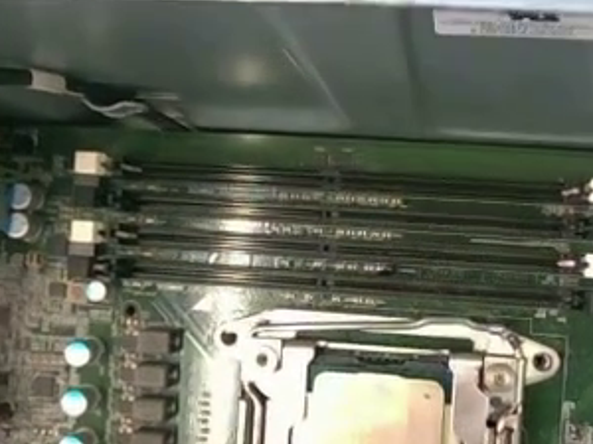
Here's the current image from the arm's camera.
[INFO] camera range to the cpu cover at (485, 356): 22.2 centimetres
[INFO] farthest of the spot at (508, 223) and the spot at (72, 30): The spot at (508, 223)
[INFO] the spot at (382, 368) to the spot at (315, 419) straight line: 2.5 centimetres
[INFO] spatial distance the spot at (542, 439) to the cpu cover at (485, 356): 3.1 centimetres
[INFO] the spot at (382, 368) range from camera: 22.7 centimetres
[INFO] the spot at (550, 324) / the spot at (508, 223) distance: 3.2 centimetres
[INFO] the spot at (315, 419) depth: 22.8 centimetres
